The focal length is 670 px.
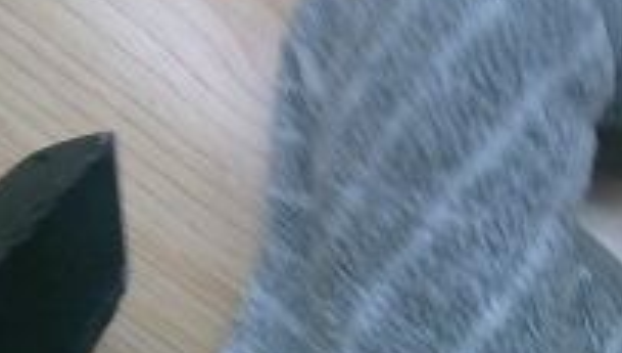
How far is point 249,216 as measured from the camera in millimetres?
167

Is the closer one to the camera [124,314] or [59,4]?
[124,314]

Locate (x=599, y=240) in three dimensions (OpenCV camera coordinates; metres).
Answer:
(0.071, 0.016, 0.162)

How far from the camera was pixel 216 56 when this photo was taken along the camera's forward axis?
0.181 m

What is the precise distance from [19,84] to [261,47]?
0.066m

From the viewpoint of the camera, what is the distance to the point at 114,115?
0.178 metres

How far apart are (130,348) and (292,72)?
77 millimetres

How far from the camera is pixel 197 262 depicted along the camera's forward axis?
0.540 ft

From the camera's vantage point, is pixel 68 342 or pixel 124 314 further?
pixel 124 314

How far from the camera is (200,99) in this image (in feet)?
0.583

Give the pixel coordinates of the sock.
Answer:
(491, 158)

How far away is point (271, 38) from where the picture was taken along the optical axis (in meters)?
0.182

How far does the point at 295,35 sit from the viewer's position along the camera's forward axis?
17.4 centimetres

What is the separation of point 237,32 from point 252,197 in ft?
0.157

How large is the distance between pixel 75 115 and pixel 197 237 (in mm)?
48

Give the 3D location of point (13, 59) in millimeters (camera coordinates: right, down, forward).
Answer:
(-82, -32, 185)

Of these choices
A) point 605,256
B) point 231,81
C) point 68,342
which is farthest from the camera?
point 231,81

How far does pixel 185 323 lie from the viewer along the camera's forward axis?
160 mm
